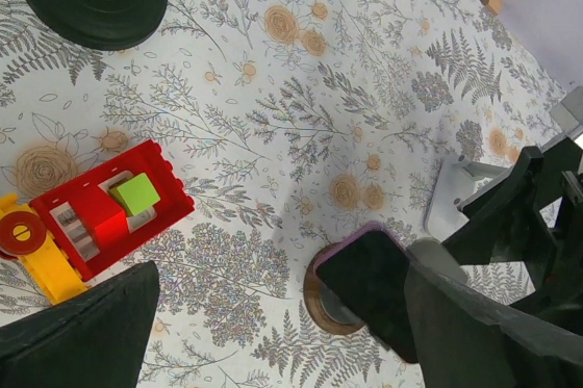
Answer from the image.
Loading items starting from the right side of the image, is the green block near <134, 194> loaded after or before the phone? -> after
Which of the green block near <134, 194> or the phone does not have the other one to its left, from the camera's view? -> the green block
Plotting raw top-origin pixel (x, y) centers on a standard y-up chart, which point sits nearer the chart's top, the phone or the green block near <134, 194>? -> the phone
